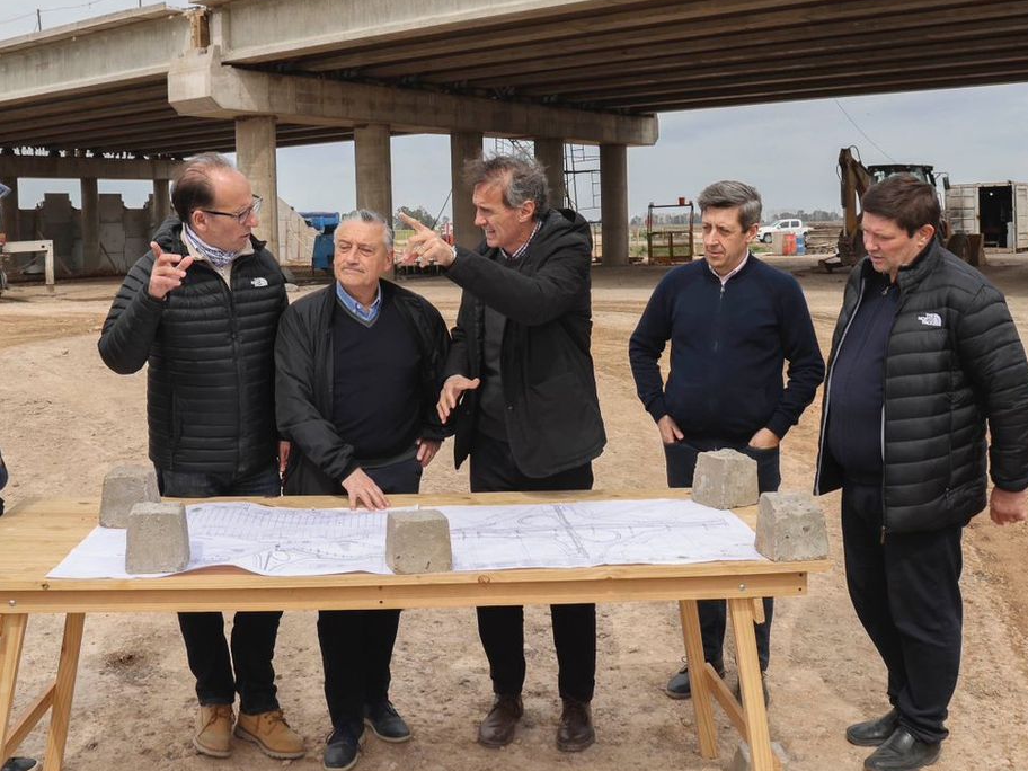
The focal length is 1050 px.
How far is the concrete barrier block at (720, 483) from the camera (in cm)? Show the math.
Endpoints: (690, 491), (759, 490)
Real size ~ 23.1 cm
Size in pixels = sqrt((759 - 690)**2 + (491 - 490)**2) = 69 px
Distance from the camera = focal length * real size / size in pixels = 1050 * 23.1 / 69 = 351.5 cm
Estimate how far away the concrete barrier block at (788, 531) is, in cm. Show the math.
Endpoints: (755, 527), (827, 527)
Real size ~ 19.8 cm
Size in pixels = 827 - 755 = 72 px
Distance from the camera = focal length * real size / size in pixels = 1050 * 19.8 / 72 = 288.8 cm
